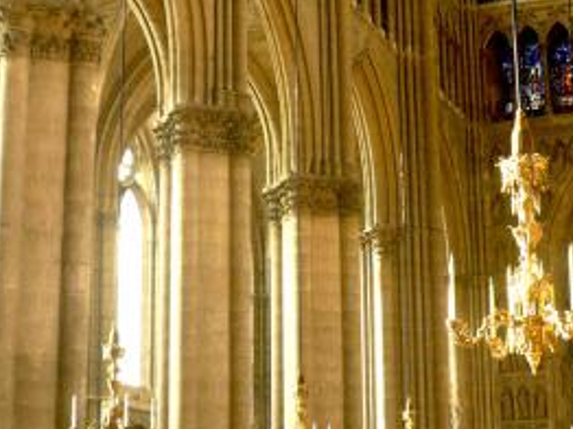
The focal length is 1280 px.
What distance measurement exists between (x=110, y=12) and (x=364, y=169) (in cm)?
732

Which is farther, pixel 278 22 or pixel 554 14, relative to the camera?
pixel 554 14

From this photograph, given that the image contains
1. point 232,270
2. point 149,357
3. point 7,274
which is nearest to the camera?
point 7,274

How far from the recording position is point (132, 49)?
2877cm

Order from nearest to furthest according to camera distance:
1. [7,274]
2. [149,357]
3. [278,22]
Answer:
[7,274], [278,22], [149,357]

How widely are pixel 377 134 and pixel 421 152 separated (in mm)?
1725

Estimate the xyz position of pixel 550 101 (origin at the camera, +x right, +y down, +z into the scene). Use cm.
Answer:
(734, -314, 3543)

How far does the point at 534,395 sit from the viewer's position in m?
34.5

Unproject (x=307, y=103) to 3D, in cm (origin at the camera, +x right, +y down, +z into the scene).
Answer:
(42, -222, 2569)

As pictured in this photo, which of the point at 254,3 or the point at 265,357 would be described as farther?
the point at 265,357

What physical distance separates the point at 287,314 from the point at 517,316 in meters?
12.8

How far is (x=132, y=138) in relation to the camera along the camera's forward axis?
32287 mm

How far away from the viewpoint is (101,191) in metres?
29.6

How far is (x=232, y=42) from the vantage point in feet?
71.5

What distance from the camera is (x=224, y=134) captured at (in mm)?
21288

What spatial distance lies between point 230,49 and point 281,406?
7565 mm

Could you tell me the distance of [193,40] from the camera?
69.9 feet

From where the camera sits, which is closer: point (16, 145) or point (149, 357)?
point (16, 145)

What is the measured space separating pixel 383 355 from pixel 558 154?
9.71 metres

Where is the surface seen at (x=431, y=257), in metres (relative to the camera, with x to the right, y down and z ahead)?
(3.48, 1.02, 30.58)

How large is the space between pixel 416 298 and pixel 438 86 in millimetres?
5844

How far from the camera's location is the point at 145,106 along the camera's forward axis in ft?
101

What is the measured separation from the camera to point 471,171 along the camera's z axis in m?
35.4
